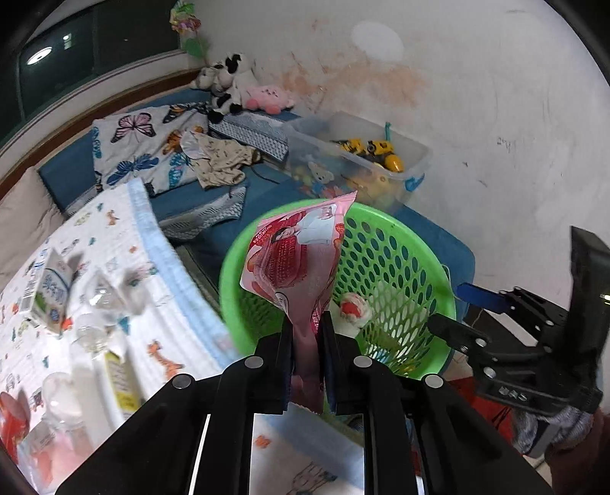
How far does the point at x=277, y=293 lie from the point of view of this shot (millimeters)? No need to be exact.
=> 107 mm
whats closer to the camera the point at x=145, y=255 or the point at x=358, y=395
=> the point at x=358, y=395
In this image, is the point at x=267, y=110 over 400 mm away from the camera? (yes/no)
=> yes
